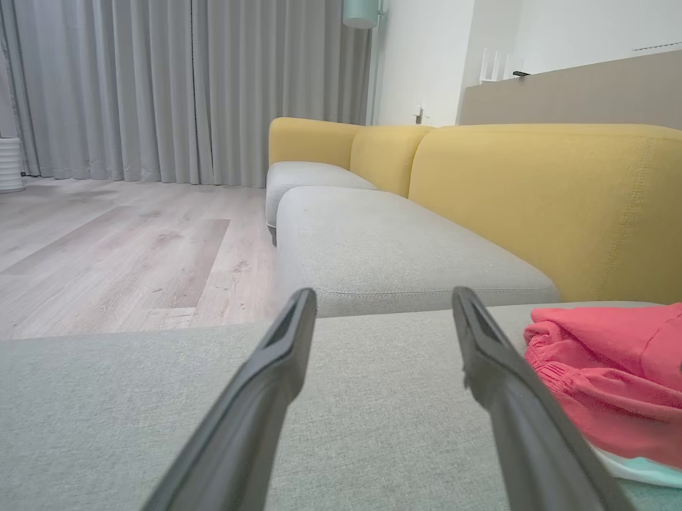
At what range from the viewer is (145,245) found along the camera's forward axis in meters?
1.698

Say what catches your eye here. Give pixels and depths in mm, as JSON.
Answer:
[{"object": "garment", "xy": [616, 384], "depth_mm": 209}]

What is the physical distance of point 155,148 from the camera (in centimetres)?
328.8

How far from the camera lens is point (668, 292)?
2.171ft

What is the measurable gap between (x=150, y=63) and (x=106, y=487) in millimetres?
3664

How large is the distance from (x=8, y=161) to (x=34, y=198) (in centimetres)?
34.4

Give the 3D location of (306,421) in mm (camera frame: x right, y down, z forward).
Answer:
(-24, 118, 245)

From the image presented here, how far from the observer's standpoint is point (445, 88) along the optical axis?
1893 mm

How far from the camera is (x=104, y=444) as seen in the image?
22.6 cm

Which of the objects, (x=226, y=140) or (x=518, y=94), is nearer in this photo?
(x=518, y=94)

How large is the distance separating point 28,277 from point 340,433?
1.537 metres

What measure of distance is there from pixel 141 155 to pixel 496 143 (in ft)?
10.537

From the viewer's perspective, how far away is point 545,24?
1412 millimetres

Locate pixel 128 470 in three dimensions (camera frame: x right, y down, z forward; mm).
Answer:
(-125, 127, 208)

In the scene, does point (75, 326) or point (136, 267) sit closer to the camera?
point (75, 326)

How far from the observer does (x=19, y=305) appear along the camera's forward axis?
3.675 ft

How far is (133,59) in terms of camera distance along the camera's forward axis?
120.22 inches

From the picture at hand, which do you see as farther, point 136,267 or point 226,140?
point 226,140
